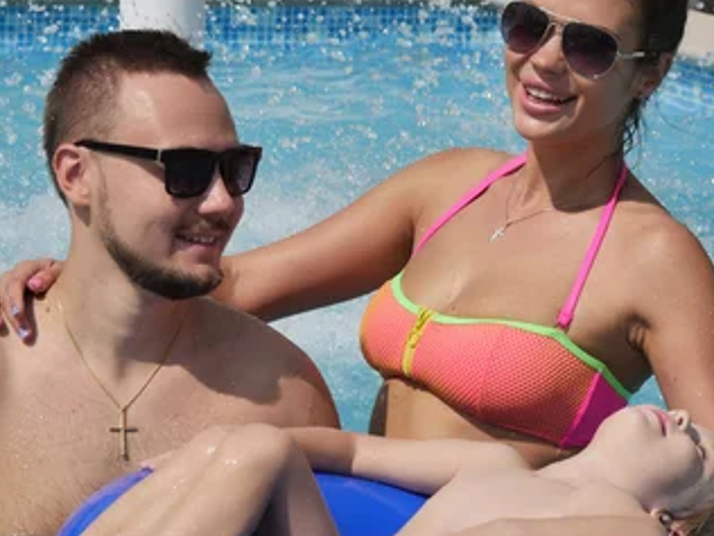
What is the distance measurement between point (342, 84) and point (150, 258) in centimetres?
624

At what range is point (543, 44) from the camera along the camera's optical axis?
3573 mm

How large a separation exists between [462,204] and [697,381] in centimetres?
63

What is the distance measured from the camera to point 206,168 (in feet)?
10.6

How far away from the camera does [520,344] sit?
354 cm

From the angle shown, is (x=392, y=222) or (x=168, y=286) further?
(x=392, y=222)

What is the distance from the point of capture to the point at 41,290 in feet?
11.3

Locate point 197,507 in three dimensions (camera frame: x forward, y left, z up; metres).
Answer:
(2.92, 0.22, -0.34)

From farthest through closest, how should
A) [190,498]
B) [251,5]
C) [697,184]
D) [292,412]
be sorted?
[251,5] > [697,184] > [292,412] > [190,498]

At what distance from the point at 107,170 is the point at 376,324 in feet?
2.24

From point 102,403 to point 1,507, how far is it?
9.3 inches

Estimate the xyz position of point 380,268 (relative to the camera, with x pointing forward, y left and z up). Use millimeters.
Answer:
(3961, -45, 0)

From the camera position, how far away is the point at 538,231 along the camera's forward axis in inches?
145

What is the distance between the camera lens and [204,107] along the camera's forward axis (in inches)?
130

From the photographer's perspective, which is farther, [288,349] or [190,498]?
[288,349]

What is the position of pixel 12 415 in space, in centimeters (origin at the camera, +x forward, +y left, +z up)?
(339, 56, -24)

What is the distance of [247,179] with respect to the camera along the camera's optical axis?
328 cm

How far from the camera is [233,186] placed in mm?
3254

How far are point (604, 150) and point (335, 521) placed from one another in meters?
0.83

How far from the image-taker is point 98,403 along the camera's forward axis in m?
3.43

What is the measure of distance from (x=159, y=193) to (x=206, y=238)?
0.33 ft

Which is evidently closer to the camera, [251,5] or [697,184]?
[697,184]

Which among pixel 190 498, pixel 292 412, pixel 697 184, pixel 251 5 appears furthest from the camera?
pixel 251 5
